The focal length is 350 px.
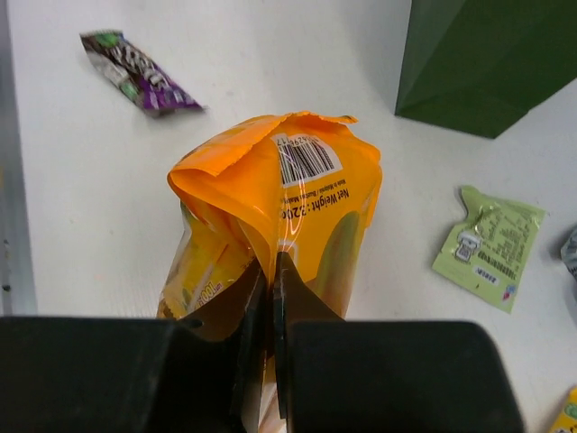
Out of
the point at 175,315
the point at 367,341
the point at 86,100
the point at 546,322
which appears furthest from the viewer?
the point at 86,100

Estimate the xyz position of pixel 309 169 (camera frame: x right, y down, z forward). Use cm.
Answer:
(0.9, -2.3, 15.7)

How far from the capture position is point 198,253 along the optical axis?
6.49 inches

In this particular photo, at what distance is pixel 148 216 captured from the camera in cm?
32.1

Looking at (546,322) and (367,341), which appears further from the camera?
(546,322)

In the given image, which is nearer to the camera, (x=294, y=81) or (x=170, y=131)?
(x=170, y=131)

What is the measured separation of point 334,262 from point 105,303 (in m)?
0.228

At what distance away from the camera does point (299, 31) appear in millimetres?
386

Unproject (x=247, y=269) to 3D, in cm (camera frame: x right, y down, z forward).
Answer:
(-1.4, 1.6, 12.1)

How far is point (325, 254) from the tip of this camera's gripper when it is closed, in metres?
0.024

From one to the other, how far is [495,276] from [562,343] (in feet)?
0.281

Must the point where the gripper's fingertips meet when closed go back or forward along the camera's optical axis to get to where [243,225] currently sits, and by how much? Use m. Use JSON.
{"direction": "back", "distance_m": 0.019}

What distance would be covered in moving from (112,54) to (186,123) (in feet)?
0.308

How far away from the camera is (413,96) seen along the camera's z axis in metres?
0.332

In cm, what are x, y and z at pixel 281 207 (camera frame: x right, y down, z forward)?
(-0.3, -0.6, 14.3)

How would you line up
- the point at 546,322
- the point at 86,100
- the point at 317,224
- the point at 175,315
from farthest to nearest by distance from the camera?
the point at 86,100 > the point at 546,322 > the point at 175,315 > the point at 317,224

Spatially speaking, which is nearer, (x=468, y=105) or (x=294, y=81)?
(x=468, y=105)

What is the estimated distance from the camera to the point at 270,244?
128mm

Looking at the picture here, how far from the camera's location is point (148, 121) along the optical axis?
0.345m

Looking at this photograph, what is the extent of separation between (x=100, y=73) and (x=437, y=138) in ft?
1.154

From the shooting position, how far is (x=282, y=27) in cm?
38.5

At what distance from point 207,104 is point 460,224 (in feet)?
0.887

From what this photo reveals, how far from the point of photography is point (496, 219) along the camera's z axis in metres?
0.324

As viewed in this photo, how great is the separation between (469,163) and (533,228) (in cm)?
8.7

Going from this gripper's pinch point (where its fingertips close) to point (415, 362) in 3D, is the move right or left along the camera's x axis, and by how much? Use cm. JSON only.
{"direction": "right", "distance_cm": 1.8}

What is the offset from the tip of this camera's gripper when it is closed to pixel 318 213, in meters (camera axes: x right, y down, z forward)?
(0.019, -0.020, 0.006)

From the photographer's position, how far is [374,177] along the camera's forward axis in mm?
188
